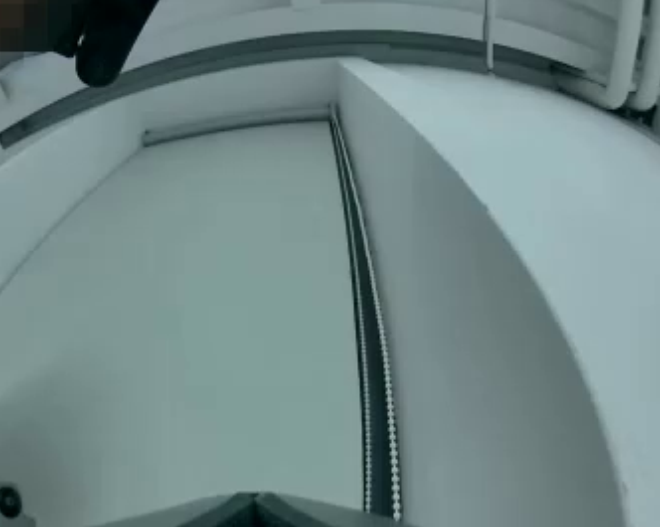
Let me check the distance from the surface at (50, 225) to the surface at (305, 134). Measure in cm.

The distance is about 78.3 cm.

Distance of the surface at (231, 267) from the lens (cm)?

Somewhere near 45.6 cm.

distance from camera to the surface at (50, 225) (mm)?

Looks like 581 mm.

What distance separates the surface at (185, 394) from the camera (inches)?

It's roughly 11.2 in from the lens.

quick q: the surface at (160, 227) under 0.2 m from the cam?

no

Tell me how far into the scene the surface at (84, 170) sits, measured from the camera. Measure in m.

It's about 0.712 m away.

